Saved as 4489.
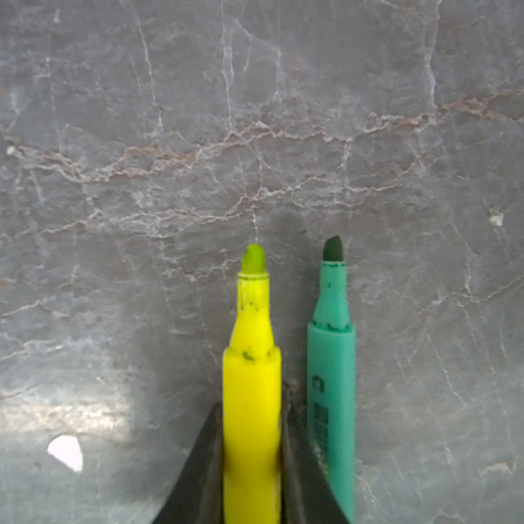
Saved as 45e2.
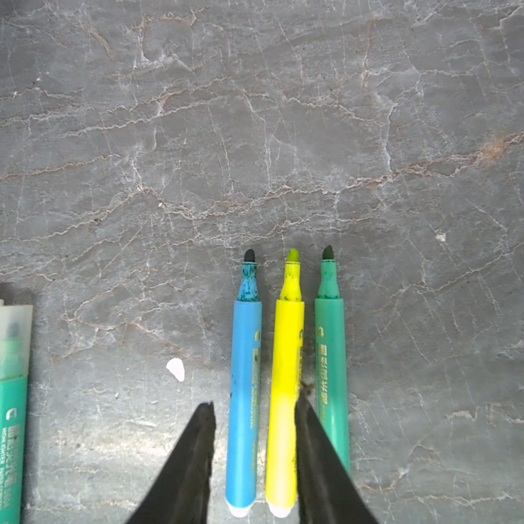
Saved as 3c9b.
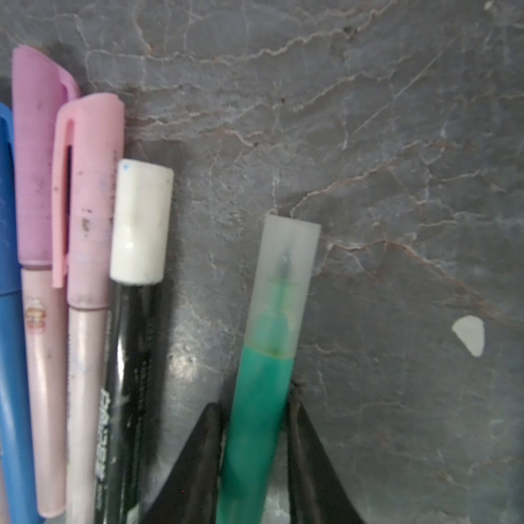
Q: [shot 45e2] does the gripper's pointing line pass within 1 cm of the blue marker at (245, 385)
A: Nope
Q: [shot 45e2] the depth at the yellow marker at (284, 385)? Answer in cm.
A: 14.7 cm
